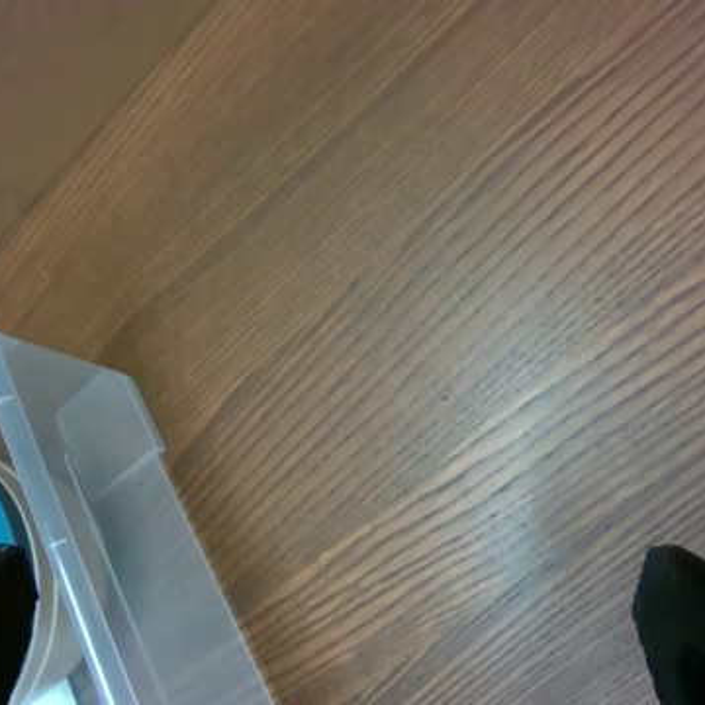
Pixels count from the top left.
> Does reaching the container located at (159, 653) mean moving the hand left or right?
Left.
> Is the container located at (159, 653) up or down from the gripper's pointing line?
Down.
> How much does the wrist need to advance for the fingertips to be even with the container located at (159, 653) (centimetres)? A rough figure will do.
About 22 centimetres.
